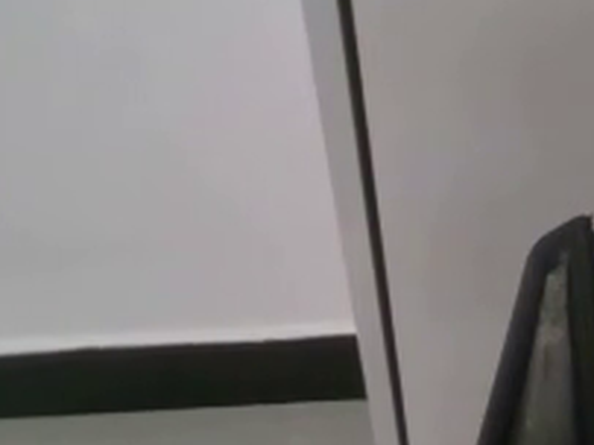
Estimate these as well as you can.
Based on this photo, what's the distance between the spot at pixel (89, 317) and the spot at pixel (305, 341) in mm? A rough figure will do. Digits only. 144
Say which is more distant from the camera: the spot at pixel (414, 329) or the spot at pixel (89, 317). spot at pixel (89, 317)
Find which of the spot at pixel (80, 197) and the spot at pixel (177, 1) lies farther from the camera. spot at pixel (80, 197)
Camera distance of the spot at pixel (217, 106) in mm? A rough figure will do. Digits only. 566
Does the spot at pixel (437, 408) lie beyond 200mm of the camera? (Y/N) Y
